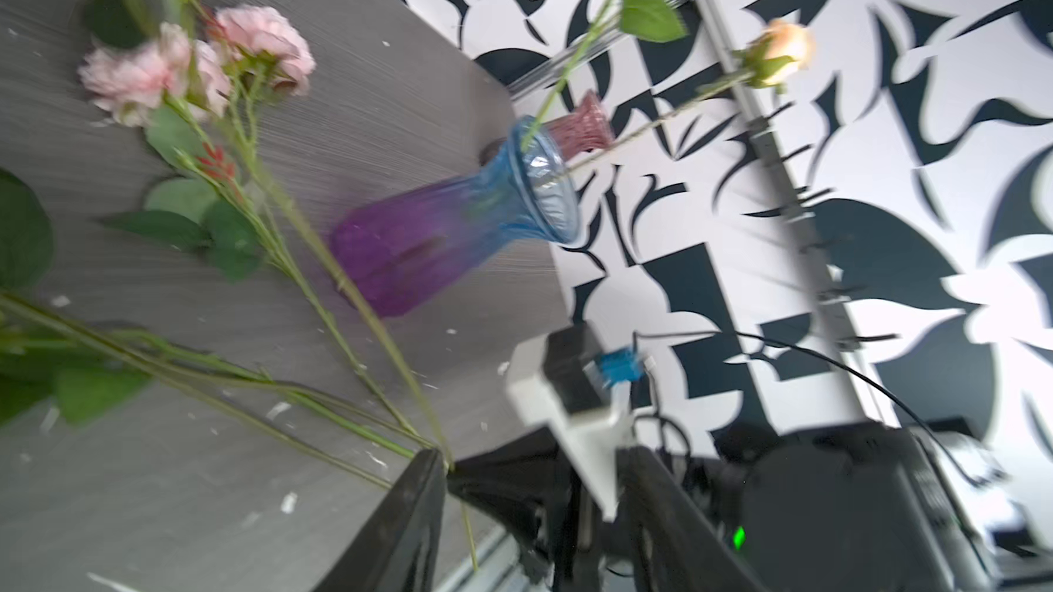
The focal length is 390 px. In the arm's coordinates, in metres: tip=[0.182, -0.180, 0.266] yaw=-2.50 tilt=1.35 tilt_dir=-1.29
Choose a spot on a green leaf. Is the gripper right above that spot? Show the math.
Green leaf: pixel (651, 19)
Spot straight below the gripper: (97, 545)
Offset right in the picture ≈ 0.049 m
Offset up in the picture ≈ 0.251 m
Picture right, in the arm's axes = (cos(yaw), sin(yaw)) = (cos(-2.50), sin(-2.50)) = (-0.801, -0.598)
Picture up, in the arm's axes = (-sin(yaw), cos(yaw)) = (0.598, -0.801)
Move = offset right × picture right + offset up × picture up = 0.049 × (-0.801, -0.598) + 0.251 × (0.598, -0.801) = (0.111, -0.230) m
New position = tip + move = (0.182, -0.180) + (0.111, -0.230) = (0.293, -0.410) m
Distance to move = √(0.111² + (-0.230)²) = 0.255 m
Lined up (within 0.02 m)? 0.255 ≥ 0.02, so no
